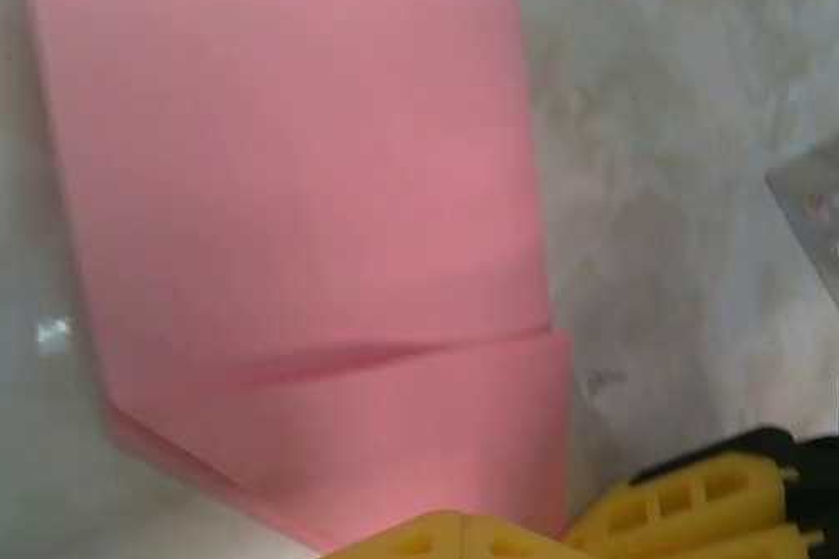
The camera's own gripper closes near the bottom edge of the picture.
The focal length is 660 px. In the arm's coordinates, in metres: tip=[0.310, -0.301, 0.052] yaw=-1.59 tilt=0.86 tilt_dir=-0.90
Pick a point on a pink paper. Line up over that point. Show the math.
Pink paper: pixel (287, 82)
Spot straight below the gripper: (327, 499)
Error right in the image ~ -0.010 m
Error up in the image ~ 0.075 m
Image right, in the arm's axes = (cos(yaw), sin(yaw)) = (cos(-1.59), sin(-1.59)) = (-0.019, -1.000)
Image up, in the arm's axes = (-sin(yaw), cos(yaw)) = (1.000, -0.019)
Move = error right * image right + error up * image up = -0.010 * (-0.019, -1.000) + 0.075 * (1.000, -0.019) = (0.075, 0.009) m
Goal = tip + move = (0.310, -0.301) + (0.075, 0.009) = (0.385, -0.292) m
Length of the move = sqrt(0.075**2 + 0.009**2) = 0.076 m
Lined up before the move (within 0.02 m)? 0.076 >= 0.02, so no
